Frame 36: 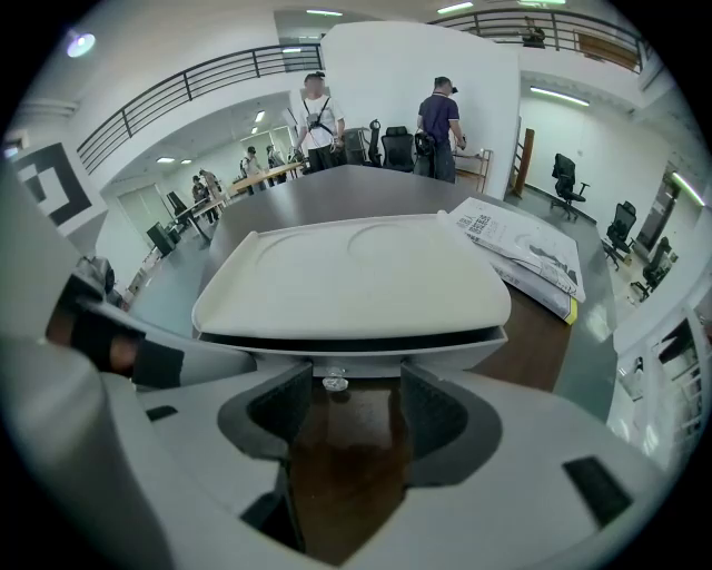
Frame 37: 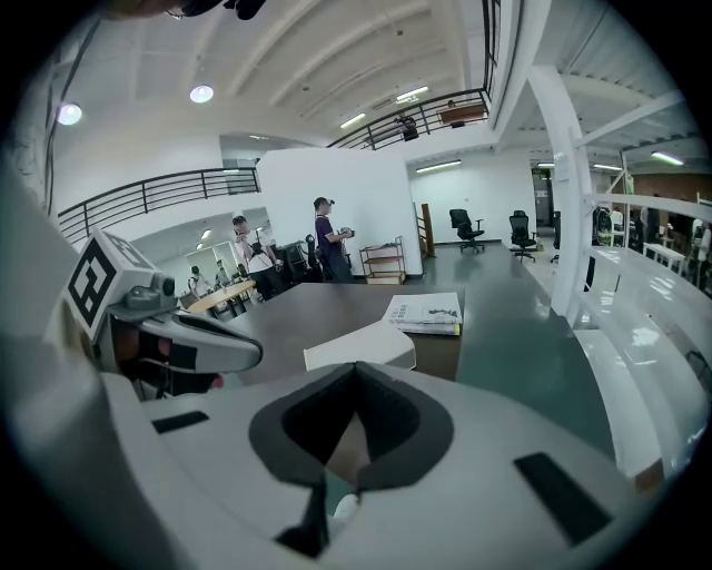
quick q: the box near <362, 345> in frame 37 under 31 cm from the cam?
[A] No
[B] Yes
[A]

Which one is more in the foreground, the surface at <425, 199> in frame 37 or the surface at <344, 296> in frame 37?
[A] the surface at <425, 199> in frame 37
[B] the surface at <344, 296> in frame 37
[B]

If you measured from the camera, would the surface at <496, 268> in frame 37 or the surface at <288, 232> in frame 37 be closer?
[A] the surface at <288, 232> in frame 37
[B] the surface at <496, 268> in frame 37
[B]

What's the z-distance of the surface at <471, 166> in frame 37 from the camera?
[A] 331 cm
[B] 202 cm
[A]

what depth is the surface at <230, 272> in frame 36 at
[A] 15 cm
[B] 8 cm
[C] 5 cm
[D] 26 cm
[A]

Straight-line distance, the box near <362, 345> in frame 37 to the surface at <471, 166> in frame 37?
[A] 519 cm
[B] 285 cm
[A]

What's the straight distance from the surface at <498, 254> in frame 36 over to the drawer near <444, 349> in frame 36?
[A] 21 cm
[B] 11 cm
[A]

